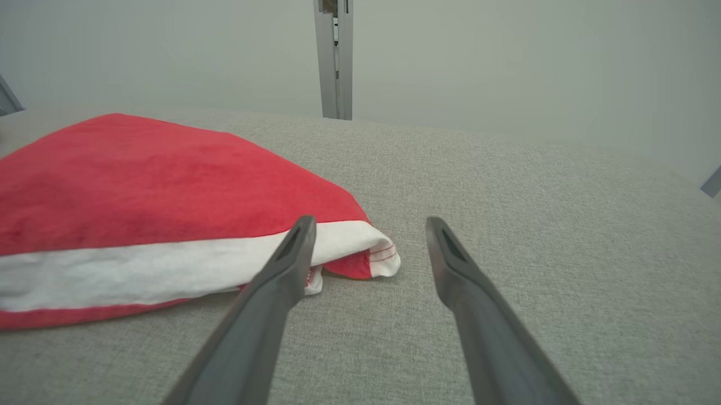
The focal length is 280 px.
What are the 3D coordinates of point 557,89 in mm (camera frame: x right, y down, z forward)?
(416, -237, 581)

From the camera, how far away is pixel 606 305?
172 millimetres

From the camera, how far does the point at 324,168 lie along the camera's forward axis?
0.900ft

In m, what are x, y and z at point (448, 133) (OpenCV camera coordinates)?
(0.114, -0.089, 0.363)

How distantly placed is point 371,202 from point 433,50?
0.480 metres

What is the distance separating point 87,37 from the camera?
2.118 ft

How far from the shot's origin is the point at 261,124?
36.2 centimetres

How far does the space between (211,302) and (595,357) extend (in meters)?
0.220

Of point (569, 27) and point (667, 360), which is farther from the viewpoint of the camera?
point (569, 27)

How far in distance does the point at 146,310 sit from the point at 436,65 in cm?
62.4

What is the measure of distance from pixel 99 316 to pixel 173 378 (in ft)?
0.196

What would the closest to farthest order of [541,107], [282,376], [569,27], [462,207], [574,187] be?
[282,376]
[462,207]
[574,187]
[569,27]
[541,107]

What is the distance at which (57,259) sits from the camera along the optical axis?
0.145m

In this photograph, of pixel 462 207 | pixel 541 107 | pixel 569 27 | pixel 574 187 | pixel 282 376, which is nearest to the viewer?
pixel 282 376

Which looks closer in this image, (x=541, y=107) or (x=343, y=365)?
(x=343, y=365)

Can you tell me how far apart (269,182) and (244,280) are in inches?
2.75

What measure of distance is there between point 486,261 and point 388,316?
0.082 m

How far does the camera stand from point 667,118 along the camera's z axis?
1.903 ft

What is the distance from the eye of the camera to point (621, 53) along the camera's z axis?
523 mm

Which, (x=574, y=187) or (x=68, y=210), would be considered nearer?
(x=68, y=210)

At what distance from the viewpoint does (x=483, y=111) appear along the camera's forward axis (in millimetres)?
630

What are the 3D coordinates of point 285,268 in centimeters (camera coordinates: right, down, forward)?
(-2.2, 2.0, 8.1)

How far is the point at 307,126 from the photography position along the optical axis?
36.5 cm
